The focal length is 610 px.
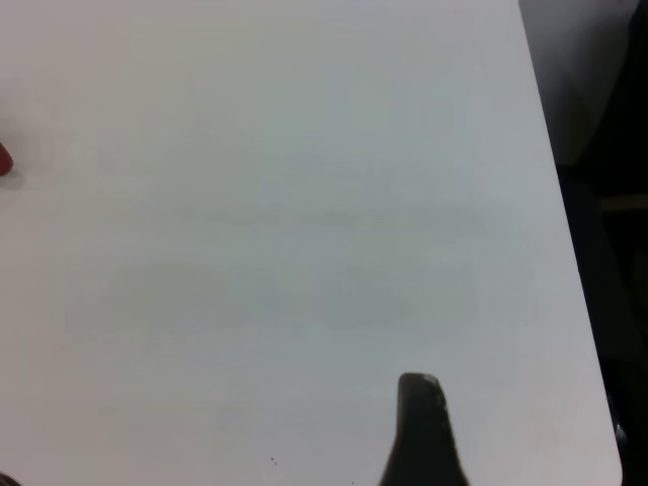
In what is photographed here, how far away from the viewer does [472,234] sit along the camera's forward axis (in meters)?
0.547

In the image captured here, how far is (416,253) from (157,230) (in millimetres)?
228

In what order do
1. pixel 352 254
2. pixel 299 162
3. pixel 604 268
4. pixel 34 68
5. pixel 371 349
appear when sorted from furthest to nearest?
pixel 604 268 > pixel 34 68 > pixel 299 162 > pixel 352 254 > pixel 371 349

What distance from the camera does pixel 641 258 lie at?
2.775 ft

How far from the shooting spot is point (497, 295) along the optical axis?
1.703ft

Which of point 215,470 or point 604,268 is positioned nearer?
point 215,470

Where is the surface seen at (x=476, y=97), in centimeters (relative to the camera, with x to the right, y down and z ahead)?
(15.9, -15.2, 62.6)

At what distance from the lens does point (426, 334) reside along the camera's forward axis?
0.500 metres

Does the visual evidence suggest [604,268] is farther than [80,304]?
Yes

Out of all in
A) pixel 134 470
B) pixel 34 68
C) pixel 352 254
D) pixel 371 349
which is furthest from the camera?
pixel 34 68

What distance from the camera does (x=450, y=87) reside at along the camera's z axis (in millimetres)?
632

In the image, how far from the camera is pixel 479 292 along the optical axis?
0.520 m

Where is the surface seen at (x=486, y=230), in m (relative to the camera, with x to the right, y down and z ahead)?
(0.150, -0.016, 0.550)

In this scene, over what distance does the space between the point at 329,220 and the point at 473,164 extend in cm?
15.1

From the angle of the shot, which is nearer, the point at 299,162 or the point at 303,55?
the point at 299,162

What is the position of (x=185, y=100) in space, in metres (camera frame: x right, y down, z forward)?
(-0.132, -0.147, 0.614)

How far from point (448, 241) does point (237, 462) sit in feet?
0.835

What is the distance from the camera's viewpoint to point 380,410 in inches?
18.49

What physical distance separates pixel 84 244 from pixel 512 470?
388 millimetres

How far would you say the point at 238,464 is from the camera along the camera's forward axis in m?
0.449

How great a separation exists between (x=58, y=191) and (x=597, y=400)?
485 mm

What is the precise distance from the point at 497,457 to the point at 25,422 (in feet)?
1.142

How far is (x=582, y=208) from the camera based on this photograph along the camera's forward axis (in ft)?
2.635
